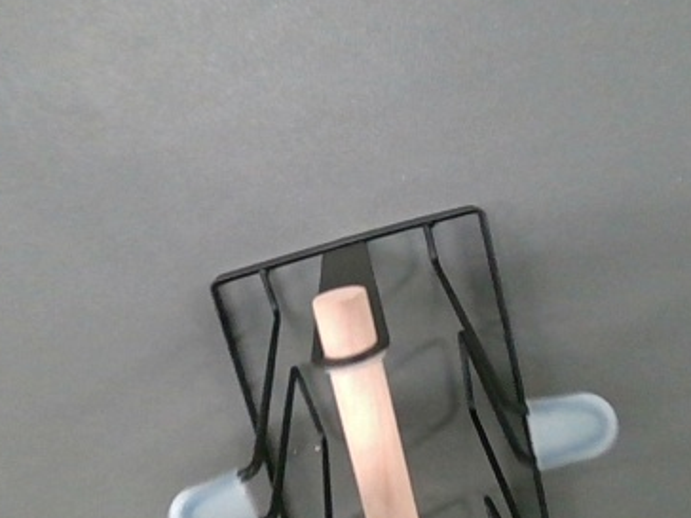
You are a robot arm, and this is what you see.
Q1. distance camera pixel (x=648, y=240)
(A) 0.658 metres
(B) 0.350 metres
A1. (B)

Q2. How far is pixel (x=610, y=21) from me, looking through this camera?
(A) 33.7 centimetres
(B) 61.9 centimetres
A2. (A)

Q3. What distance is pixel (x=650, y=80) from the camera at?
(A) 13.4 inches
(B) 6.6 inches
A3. (A)

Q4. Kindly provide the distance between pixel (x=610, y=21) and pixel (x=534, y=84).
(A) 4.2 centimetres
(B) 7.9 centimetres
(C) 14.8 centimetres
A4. (A)

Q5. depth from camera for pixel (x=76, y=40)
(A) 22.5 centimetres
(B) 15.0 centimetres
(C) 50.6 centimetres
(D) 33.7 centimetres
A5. (D)

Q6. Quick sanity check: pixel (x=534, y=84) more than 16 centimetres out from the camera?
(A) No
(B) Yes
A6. (B)

